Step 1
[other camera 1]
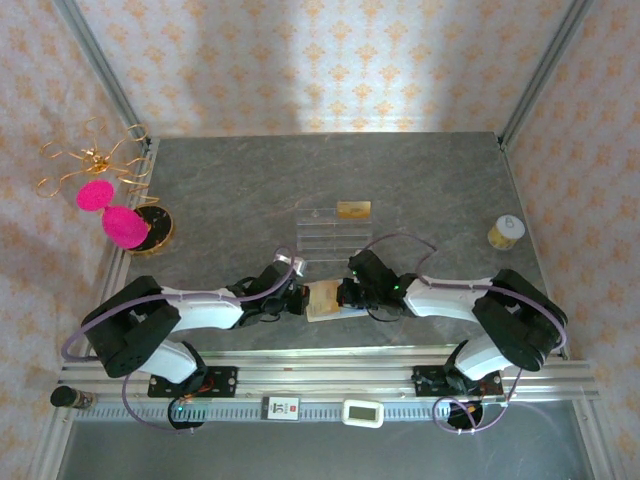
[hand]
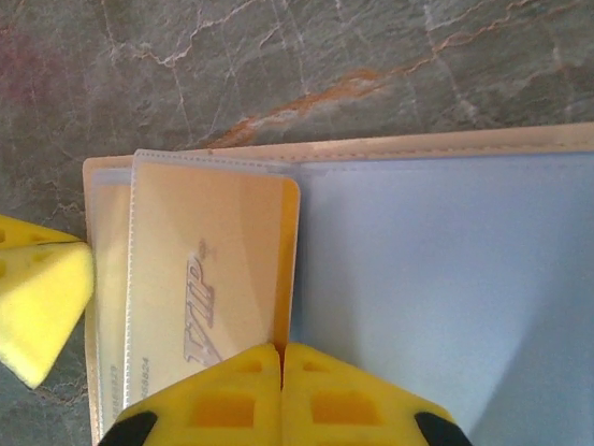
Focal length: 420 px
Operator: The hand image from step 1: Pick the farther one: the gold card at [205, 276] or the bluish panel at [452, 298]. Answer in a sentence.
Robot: The gold card is farther.
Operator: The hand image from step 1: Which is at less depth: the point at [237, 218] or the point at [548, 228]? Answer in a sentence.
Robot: It's the point at [548, 228].
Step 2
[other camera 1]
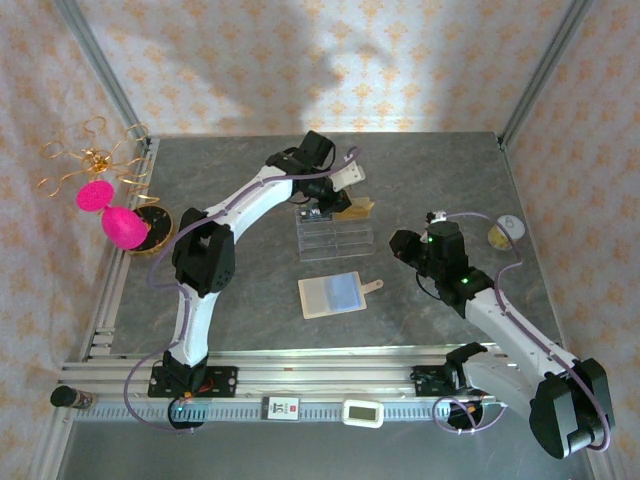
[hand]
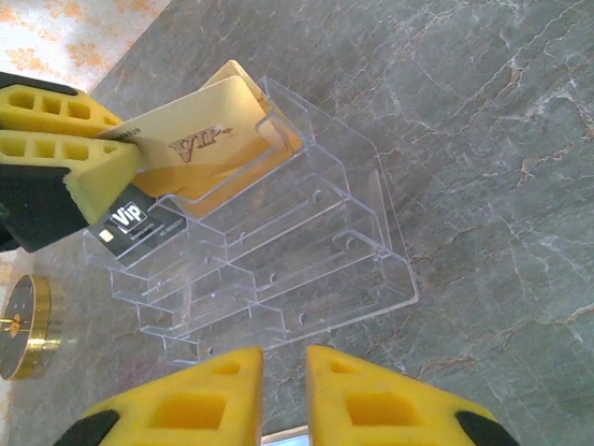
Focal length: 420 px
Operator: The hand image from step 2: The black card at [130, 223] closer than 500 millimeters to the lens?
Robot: Yes.
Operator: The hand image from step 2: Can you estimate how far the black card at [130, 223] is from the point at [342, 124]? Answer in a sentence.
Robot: My estimate is 161 millimeters.
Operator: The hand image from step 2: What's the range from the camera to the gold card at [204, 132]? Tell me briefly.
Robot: 202 millimeters, roughly.
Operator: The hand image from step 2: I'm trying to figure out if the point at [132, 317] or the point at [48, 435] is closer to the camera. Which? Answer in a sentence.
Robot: The point at [132, 317] is closest.
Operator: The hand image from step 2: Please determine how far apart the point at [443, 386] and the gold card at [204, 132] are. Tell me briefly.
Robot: About 171 millimeters.
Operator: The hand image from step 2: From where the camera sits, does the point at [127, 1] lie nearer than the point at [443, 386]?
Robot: No.
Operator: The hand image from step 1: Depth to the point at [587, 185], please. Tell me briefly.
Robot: Close to 65 millimeters.
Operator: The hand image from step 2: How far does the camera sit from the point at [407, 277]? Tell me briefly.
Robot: Depth: 234 millimeters.
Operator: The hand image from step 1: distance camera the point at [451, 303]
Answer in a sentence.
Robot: Its depth is about 76 millimeters.
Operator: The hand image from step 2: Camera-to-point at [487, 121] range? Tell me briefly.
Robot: Around 223 millimeters.
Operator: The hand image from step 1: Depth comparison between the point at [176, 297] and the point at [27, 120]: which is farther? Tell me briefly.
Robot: the point at [27, 120]
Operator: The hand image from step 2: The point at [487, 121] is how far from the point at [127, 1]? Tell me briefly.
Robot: Estimated: 523 millimeters.
